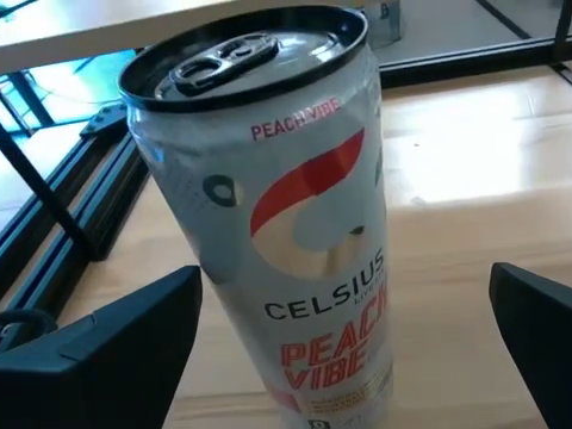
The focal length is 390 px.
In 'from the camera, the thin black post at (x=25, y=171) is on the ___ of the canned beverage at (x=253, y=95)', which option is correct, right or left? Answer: left
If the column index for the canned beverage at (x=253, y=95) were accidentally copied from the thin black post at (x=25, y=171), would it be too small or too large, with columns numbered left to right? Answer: too small
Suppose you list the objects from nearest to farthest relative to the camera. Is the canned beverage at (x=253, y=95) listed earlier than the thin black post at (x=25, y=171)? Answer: yes
